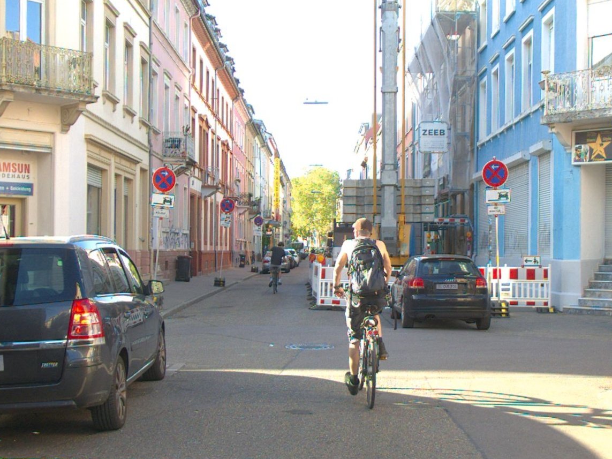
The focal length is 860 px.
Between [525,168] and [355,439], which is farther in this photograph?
[525,168]

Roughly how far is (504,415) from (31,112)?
15.3m

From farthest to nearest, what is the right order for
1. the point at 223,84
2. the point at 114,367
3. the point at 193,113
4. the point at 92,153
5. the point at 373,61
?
the point at 223,84, the point at 193,113, the point at 373,61, the point at 92,153, the point at 114,367

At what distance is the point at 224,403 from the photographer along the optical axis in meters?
8.58

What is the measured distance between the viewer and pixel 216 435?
7.14 metres

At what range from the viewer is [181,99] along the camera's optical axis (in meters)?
37.7

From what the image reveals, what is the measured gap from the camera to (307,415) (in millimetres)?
7886

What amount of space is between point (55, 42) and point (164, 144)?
13.0m

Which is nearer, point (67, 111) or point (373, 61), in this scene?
point (67, 111)

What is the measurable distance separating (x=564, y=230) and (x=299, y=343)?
30.7 ft

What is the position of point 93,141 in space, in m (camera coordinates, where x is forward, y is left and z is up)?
(22.65, 5.51, 2.19)

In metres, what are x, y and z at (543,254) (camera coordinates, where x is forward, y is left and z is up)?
(22.55, -6.25, -0.64)

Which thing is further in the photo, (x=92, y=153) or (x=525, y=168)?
(x=525, y=168)

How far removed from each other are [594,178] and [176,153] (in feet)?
57.4

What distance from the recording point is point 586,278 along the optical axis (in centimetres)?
2044

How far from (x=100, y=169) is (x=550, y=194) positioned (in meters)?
12.3

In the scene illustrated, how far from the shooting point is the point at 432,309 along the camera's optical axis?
54.8ft

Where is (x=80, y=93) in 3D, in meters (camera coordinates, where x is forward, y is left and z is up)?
(20.59, 5.30, 3.04)

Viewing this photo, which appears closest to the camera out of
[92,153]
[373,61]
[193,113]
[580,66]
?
[580,66]

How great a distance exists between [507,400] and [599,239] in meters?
13.2

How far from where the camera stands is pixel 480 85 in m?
31.8

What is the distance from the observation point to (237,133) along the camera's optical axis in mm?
64599

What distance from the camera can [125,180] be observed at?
2696 centimetres
